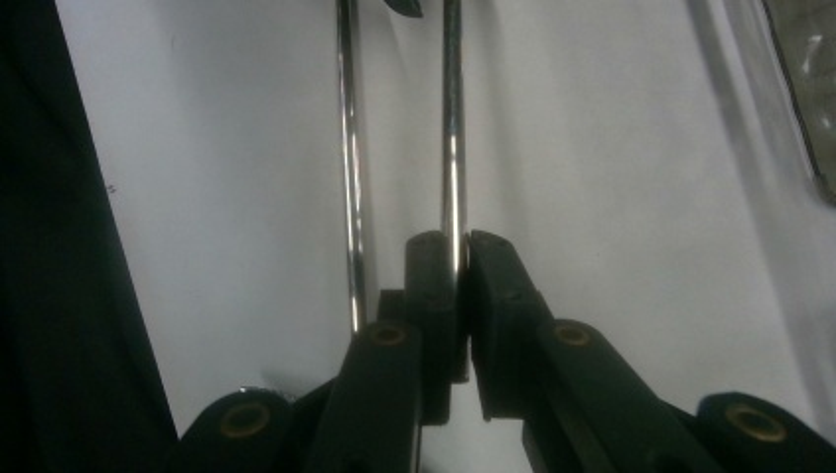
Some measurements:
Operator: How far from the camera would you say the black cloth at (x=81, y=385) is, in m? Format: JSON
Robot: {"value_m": 0.153}
